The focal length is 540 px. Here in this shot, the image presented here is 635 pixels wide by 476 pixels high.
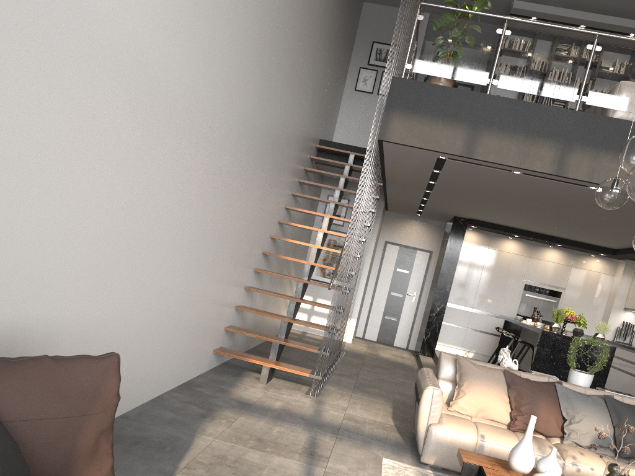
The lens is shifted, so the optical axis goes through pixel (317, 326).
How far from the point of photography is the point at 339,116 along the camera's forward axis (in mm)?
9803

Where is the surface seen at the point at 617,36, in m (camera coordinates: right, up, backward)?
(2.75, 2.65, -4.97)

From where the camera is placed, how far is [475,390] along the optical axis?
4601 millimetres

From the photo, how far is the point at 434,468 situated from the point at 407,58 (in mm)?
3832

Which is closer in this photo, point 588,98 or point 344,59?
point 588,98

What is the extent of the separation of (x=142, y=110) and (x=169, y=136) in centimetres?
42

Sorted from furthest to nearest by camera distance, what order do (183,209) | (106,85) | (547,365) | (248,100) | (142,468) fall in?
(547,365) > (248,100) > (183,209) > (142,468) > (106,85)

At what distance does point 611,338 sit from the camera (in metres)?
9.35

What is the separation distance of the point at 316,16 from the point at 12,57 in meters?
5.35

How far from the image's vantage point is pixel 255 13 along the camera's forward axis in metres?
4.56

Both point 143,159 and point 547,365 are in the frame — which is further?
point 547,365

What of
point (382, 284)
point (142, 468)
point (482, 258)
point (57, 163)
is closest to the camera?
point (57, 163)

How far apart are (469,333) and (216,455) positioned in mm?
7326

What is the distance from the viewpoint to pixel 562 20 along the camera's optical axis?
8.28 m

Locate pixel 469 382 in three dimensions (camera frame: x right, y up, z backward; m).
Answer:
(1.30, -0.48, -4.66)

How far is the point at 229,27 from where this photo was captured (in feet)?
13.4

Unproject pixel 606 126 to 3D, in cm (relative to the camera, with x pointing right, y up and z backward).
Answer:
(266, 184, -499)

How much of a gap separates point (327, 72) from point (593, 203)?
14.0 ft

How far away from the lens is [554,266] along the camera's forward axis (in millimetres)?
9648

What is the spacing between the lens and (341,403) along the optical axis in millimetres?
5586

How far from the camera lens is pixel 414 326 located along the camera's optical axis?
11.1 m

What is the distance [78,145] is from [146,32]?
849 mm

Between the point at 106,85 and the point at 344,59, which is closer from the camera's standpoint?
the point at 106,85
